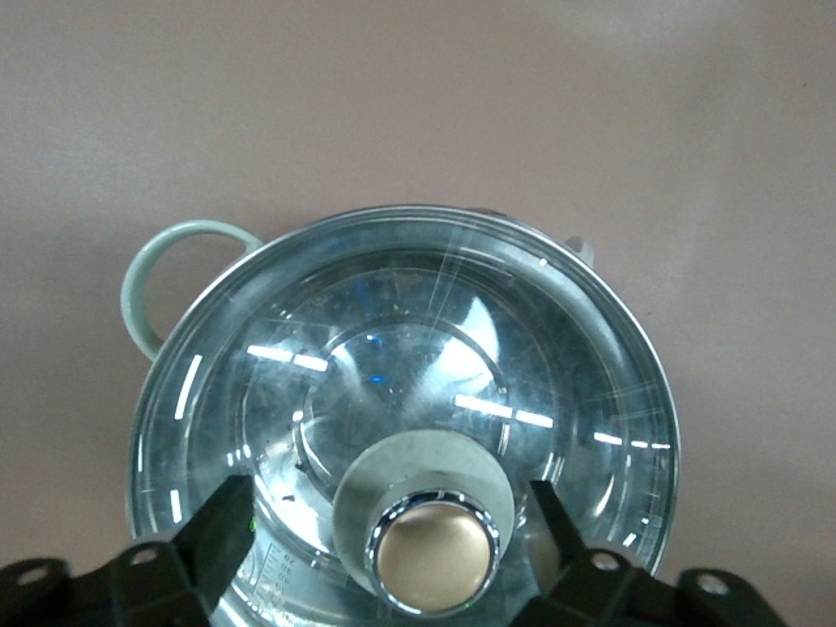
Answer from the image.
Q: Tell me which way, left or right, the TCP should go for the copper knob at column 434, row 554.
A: right
